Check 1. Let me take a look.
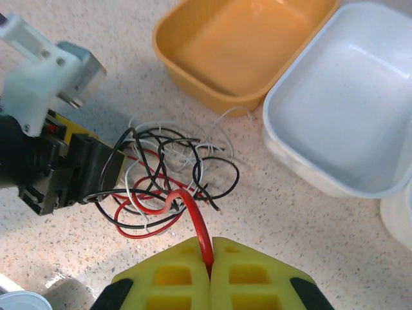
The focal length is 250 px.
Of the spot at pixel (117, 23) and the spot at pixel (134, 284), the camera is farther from the spot at pixel (117, 23).
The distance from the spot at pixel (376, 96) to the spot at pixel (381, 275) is 228 millimeters.
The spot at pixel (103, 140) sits 328 millimeters from the camera.
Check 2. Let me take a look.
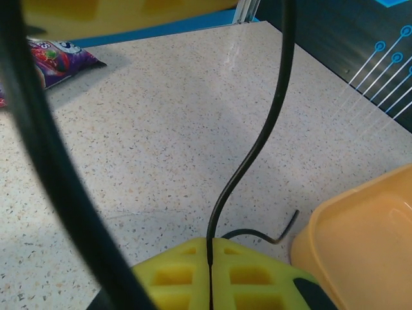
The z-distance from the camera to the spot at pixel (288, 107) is 430 millimeters.
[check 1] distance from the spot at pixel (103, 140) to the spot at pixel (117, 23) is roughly 200 millimeters
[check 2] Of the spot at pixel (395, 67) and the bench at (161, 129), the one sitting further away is the spot at pixel (395, 67).
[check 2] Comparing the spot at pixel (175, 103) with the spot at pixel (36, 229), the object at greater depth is the spot at pixel (175, 103).
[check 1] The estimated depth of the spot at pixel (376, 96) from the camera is 345 millimeters.
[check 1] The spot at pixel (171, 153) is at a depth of 323 millimeters.
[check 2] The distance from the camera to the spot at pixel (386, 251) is 300 millimeters.
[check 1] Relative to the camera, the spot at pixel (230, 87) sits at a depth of 351 millimeters.
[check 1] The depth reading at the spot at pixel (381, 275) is 275 millimeters.
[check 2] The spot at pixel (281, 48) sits 552 millimeters from the camera.
